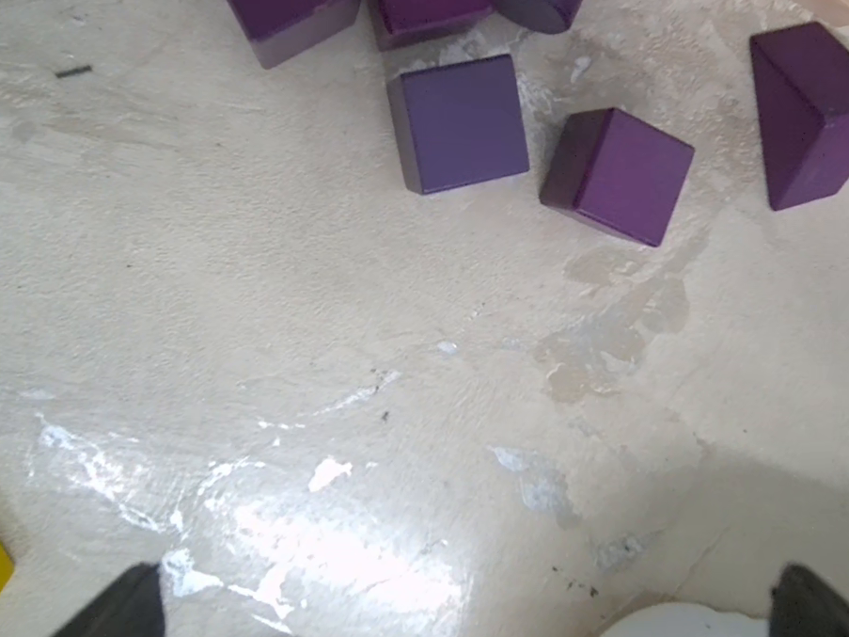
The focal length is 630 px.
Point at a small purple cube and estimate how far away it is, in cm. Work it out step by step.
Pixel: (617, 175)
Edges: (597, 226), (638, 118)
Span in the image = sqrt((638 - 597)^2 + (226 - 118)^2) = 116 px
True span: about 3.0 cm
Distance = focal length * true span / span in the image = 630 * 3.0 / 116 = 16.3 cm
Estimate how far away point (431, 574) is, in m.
0.208
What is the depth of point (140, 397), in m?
0.181
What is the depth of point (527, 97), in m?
0.199
